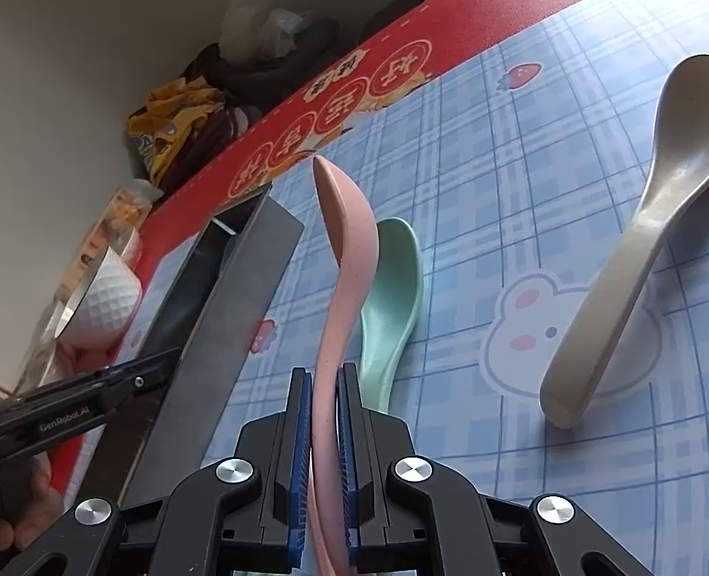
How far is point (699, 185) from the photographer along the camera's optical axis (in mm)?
111

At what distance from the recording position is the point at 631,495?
0.096m

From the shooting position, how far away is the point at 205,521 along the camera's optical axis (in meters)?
0.064

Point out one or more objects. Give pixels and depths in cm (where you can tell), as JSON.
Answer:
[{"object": "green spoon", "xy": [392, 288], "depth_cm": 19.6}, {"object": "beige spoon", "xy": [666, 200], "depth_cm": 11.6}, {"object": "pink spoon", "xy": [341, 259]}]

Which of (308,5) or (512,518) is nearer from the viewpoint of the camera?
(512,518)

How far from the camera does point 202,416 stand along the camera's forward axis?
0.810ft

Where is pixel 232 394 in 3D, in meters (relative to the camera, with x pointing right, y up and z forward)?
(-0.073, -0.065, 0.262)

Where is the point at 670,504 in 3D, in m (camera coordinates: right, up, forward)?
(0.084, -0.057, 0.087)

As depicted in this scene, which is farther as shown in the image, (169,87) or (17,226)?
(169,87)

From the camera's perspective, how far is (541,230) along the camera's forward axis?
170mm

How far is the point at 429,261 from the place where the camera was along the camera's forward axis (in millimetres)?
207

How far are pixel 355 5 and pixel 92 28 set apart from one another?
759 mm

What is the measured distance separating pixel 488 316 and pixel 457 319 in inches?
0.56

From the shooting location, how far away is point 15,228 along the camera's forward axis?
754 millimetres

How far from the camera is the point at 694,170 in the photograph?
0.116 metres

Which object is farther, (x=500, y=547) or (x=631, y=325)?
(x=631, y=325)

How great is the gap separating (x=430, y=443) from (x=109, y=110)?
1.183 metres

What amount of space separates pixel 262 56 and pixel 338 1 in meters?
0.282
